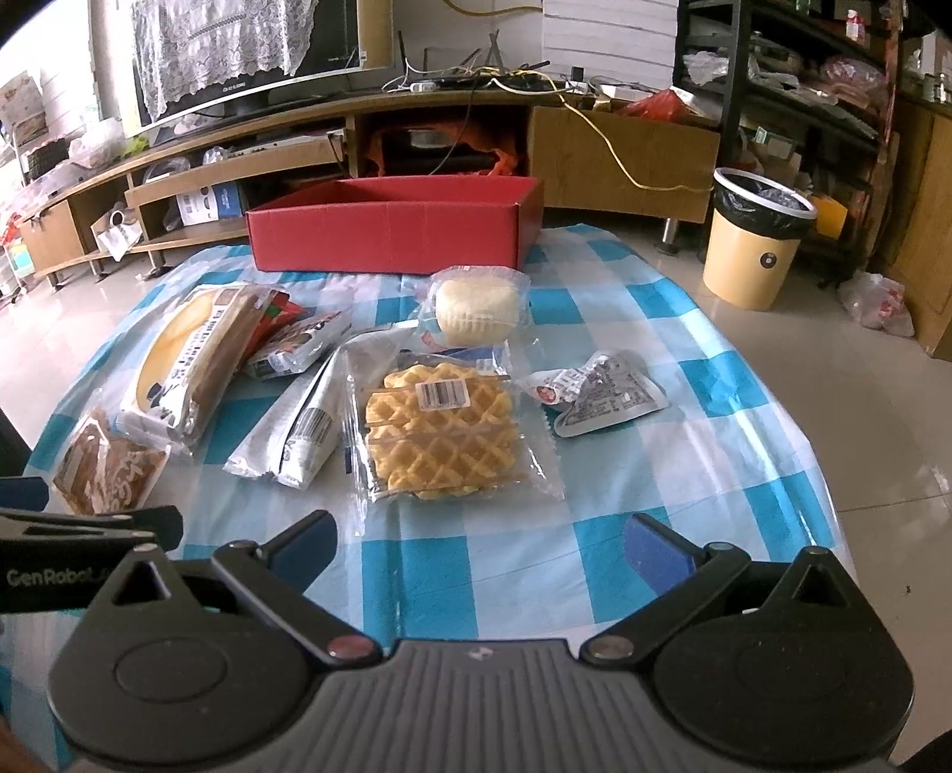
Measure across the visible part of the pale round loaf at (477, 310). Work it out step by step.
True span ≈ 5.6 cm
Endpoints: (435, 314), (520, 307)
Span in the image = sqrt((520 - 435)^2 + (314 - 307)^2) = 85 px
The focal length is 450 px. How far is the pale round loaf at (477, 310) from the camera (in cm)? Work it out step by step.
Depth = focal length * true span / span in the image = 450 * 5.6 / 85 = 29.6 cm
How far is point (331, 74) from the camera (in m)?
0.834
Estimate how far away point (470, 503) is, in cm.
22.6
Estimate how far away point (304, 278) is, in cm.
39.4
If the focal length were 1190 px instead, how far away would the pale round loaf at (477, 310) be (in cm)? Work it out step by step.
Depth = focal length * true span / span in the image = 1190 * 5.6 / 85 = 78.4 cm
